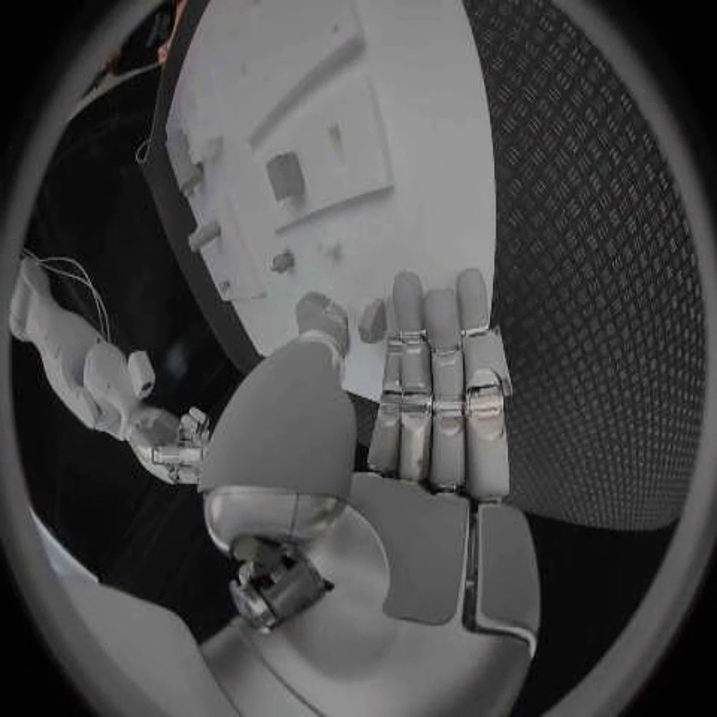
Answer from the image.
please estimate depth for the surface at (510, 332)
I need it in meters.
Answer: 0.11 m
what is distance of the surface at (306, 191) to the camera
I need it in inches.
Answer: 4 in
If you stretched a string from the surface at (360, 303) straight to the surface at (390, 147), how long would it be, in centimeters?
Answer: 9 cm
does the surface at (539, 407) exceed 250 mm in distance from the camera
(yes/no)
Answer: No
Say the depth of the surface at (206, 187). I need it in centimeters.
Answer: 17 cm
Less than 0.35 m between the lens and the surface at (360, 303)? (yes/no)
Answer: Yes
